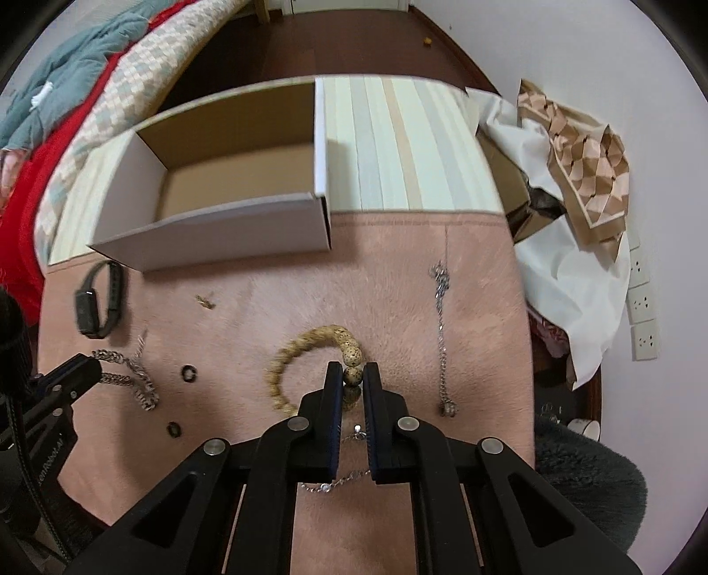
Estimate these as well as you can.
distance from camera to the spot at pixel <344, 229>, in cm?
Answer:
20.2
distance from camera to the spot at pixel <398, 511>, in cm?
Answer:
15.6
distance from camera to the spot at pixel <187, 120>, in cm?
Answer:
16.5
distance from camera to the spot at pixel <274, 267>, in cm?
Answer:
19.5
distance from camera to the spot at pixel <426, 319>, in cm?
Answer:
18.8
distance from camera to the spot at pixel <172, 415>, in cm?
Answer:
16.9
